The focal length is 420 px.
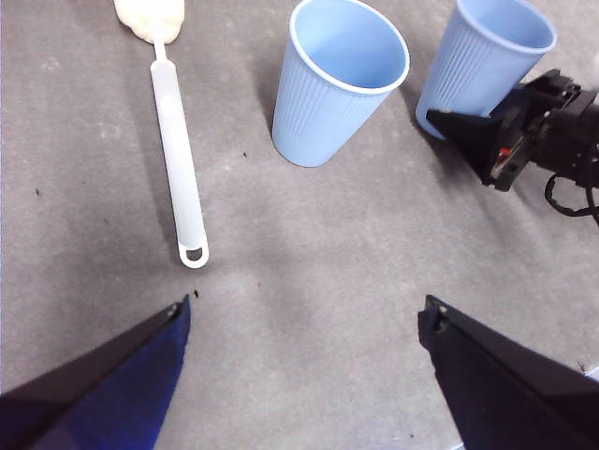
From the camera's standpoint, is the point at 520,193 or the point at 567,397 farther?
the point at 520,193

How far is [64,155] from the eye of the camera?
0.299 m

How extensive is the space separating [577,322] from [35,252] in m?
0.429

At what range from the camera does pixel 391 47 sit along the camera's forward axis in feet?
0.968

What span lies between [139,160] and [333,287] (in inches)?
6.76

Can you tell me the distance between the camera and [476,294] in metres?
0.356

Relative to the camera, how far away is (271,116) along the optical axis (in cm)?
37.1

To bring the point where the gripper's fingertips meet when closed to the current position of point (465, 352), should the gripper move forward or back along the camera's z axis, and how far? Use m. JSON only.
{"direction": "back", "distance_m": 0.033}

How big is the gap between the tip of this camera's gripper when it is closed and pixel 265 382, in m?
0.171

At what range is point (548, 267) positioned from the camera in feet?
1.292

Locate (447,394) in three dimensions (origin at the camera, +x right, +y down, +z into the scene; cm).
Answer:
(3.3, 3.9, 9.9)

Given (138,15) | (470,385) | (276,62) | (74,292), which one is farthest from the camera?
(276,62)

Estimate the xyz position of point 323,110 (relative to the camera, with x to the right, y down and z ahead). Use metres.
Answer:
(0.011, -0.077, 0.283)

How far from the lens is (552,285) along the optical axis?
15.20 inches

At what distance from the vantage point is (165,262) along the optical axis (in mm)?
288

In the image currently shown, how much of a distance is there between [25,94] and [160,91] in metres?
0.095

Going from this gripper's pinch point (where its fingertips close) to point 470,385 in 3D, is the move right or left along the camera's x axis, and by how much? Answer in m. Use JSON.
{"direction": "right", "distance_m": 0.033}

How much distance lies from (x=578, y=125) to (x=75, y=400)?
34.6 centimetres

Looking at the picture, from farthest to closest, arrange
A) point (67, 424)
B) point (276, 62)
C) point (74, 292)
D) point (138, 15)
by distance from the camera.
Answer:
1. point (276, 62)
2. point (138, 15)
3. point (74, 292)
4. point (67, 424)

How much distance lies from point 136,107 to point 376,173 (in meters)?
0.206

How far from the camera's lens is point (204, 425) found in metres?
0.255

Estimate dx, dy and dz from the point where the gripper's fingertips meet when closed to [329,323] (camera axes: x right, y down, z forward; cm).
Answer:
(1.6, 4.1, 18.3)

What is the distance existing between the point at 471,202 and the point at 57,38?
37.8 centimetres

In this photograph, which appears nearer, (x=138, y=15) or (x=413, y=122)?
(x=138, y=15)

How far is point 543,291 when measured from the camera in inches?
14.95

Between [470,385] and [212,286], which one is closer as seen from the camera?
[470,385]

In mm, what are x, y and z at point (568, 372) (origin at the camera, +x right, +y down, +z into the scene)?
(43, 24, 71)
